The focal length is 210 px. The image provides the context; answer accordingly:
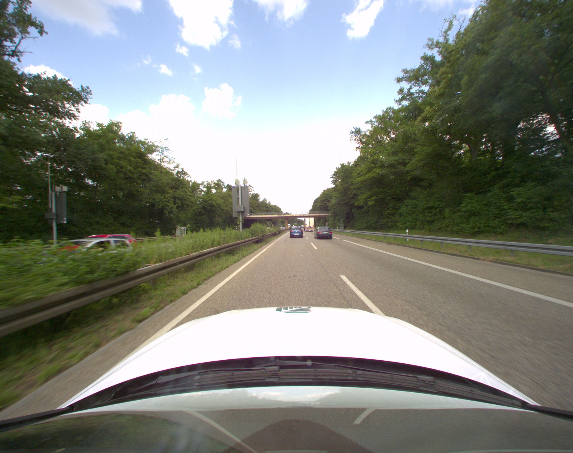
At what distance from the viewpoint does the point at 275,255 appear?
11331mm

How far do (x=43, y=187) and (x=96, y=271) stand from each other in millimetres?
22780

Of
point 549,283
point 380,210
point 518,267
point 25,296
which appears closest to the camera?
point 25,296

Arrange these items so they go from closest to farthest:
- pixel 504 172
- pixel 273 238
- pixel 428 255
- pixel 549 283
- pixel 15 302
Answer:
pixel 15 302
pixel 549 283
pixel 428 255
pixel 504 172
pixel 273 238

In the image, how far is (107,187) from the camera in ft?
85.0

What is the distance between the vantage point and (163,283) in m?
5.42

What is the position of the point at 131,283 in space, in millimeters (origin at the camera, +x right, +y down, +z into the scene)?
(-2913, 1061, 3928)

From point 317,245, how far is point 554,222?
40.8ft

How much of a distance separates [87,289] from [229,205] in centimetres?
5347

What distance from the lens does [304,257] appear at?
10.6 m

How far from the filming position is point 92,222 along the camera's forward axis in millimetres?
21444

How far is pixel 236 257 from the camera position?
10.0 meters

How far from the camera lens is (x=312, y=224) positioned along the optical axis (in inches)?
2351

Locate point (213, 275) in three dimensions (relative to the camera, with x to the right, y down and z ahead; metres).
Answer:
(-2.45, 1.58, 6.80)

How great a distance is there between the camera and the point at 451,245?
12830mm

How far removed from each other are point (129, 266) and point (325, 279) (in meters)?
4.54

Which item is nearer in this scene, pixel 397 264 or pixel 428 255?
pixel 397 264

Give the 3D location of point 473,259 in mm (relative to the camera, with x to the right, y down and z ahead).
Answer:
(8280, 1514, 9709)

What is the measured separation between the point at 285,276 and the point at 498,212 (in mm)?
14195

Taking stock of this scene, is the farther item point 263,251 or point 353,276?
point 263,251

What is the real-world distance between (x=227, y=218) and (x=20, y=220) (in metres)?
44.9

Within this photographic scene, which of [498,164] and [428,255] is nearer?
[428,255]

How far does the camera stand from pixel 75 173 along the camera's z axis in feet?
60.2
